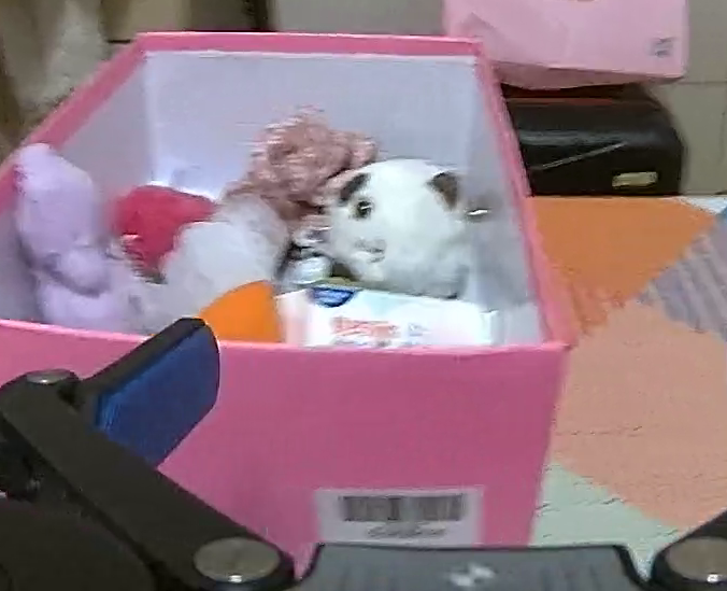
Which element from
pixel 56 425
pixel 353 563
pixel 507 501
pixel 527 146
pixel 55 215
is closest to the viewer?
pixel 353 563

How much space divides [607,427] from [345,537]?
14.0 cm

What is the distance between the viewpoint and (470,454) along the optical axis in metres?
0.230

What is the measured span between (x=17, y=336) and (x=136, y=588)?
0.177m

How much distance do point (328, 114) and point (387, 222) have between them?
0.131 m

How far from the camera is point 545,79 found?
98.7 cm

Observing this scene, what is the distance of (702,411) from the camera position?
0.341 m

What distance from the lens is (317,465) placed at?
0.770 feet

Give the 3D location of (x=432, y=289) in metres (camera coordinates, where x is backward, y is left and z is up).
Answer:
(-0.382, -0.033, 0.003)

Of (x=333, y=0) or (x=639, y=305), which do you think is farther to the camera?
(x=333, y=0)

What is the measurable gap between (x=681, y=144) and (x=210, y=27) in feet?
2.563

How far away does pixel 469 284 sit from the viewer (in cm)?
40.6

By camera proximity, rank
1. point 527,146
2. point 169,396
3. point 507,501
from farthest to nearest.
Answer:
point 527,146 → point 507,501 → point 169,396

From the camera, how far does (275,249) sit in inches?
15.16

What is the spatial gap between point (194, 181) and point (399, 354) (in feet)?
1.070

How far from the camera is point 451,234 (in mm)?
377

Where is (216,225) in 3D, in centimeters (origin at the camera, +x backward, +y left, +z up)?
(-37.1, 6.9, 3.1)

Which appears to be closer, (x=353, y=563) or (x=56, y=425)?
(x=353, y=563)

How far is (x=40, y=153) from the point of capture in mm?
304

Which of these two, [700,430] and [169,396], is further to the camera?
[700,430]

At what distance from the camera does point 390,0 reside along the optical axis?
1.078m

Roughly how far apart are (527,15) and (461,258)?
0.673 m

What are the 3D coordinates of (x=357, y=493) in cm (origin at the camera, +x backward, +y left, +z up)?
(-24.1, 0.3, -6.1)
